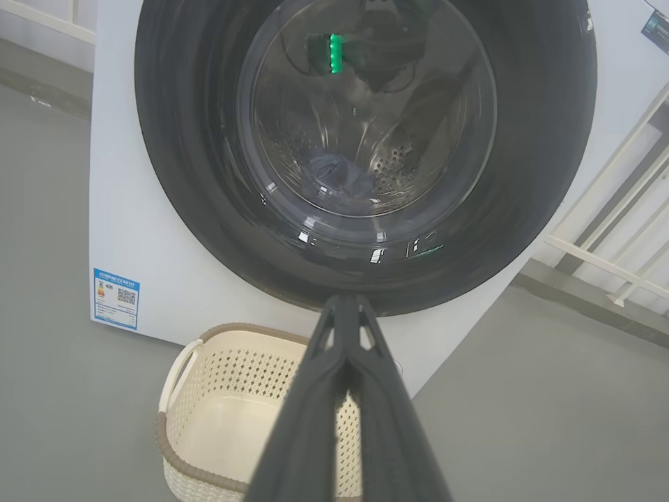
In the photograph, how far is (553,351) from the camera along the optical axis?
1100 mm

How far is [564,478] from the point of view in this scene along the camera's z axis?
66.9 centimetres

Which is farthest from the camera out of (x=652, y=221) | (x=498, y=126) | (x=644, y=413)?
(x=652, y=221)

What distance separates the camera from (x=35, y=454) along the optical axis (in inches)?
16.09

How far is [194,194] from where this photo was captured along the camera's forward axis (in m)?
0.414

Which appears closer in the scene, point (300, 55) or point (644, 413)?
point (300, 55)

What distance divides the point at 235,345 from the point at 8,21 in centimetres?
143.2

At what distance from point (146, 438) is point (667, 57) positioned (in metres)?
0.803

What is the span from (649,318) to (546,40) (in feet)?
6.240

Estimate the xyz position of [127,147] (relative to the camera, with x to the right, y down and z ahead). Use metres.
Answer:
(-0.244, -0.122, 0.419)

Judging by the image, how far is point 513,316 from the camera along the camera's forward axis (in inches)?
47.51

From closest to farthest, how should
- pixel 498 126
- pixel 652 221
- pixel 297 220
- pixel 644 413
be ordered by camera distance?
pixel 498 126
pixel 297 220
pixel 644 413
pixel 652 221

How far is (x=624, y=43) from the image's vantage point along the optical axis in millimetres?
342

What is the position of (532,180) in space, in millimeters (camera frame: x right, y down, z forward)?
(228, -81, 377)

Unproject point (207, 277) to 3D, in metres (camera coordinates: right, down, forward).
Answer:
(-0.185, 0.040, 0.511)

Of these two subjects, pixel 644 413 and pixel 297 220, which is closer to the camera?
pixel 297 220

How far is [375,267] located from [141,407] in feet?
1.322

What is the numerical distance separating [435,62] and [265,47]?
0.605ft

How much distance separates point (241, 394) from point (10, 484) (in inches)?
11.58

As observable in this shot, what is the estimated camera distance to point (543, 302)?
4.694 ft

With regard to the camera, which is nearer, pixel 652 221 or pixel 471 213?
pixel 471 213

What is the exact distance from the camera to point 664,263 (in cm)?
147.0

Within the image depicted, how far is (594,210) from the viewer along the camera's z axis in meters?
1.449
